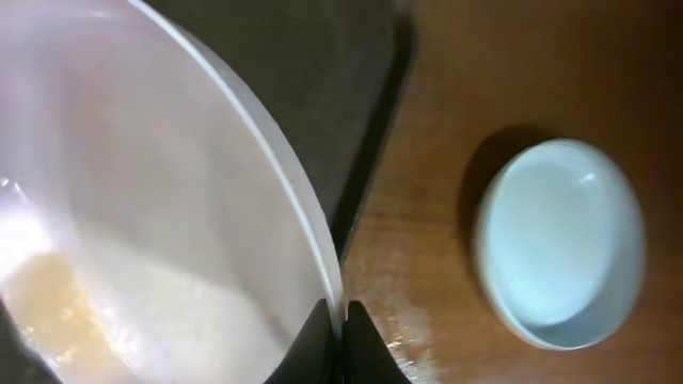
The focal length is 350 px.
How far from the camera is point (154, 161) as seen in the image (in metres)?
0.116

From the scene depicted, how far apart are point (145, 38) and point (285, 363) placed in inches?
3.84

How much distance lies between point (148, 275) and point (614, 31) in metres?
0.553

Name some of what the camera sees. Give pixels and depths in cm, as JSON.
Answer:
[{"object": "white plate", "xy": [140, 213], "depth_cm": 12.4}]

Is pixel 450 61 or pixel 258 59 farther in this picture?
pixel 450 61

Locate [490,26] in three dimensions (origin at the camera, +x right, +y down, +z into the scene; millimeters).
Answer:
(155, -168, 352)

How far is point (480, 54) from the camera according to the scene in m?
0.342

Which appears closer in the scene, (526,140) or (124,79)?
(124,79)

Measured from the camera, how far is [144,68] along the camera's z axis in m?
0.105

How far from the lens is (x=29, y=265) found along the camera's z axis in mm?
146

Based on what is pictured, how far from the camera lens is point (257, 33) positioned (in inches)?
10.47

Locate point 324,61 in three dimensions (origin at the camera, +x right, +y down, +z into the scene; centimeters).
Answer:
(-1.1, -10.6, 28.2)

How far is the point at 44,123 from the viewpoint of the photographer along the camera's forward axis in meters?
0.124

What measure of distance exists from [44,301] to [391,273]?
0.701ft

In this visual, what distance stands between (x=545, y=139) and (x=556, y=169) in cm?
3.5

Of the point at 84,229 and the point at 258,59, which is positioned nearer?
the point at 84,229

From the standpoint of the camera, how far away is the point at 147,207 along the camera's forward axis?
122mm

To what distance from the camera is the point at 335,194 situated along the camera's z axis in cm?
27.0
